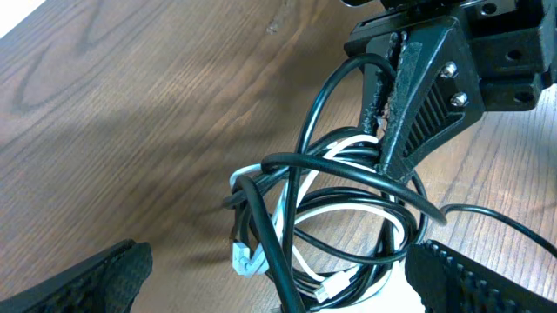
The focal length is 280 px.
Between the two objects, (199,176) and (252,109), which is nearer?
(199,176)

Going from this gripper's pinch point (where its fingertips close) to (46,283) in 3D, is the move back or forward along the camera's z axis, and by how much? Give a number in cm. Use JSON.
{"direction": "back", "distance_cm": 3.3}

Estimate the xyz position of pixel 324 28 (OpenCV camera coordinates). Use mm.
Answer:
(60, -178, 390)

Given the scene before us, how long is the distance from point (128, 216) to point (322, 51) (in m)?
0.308

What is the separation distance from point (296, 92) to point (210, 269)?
225 millimetres

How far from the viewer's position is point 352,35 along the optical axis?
0.190m

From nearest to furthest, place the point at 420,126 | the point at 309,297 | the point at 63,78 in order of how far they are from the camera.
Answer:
the point at 420,126 < the point at 309,297 < the point at 63,78

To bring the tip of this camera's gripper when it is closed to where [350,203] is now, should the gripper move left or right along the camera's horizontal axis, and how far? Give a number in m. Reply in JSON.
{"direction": "right", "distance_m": 0.039}

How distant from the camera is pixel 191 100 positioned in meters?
0.347

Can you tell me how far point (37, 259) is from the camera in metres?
0.281

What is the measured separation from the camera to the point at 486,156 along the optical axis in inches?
12.96

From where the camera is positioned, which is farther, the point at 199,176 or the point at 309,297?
the point at 199,176

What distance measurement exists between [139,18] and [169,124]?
0.578 feet

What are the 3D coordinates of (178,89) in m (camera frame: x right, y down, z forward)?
(-0.127, -0.085, 0.353)

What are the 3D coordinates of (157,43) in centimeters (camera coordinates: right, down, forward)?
(-16.5, -15.3, 37.7)

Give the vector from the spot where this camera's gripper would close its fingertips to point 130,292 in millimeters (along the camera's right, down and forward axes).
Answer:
(-45, 8, -9)

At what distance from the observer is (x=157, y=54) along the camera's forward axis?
1.216 feet

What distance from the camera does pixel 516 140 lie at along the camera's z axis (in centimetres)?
33.8

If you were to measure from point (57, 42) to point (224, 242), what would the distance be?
350 mm

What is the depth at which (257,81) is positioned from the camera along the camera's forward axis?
35.9cm

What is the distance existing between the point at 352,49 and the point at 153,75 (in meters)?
0.273

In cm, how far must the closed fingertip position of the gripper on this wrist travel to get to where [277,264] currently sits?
0.7

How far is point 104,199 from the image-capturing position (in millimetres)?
304

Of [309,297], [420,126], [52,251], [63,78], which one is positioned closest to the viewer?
[420,126]

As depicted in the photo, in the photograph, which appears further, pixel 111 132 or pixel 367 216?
pixel 111 132

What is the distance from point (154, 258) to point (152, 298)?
37mm

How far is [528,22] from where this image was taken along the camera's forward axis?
13.0 centimetres
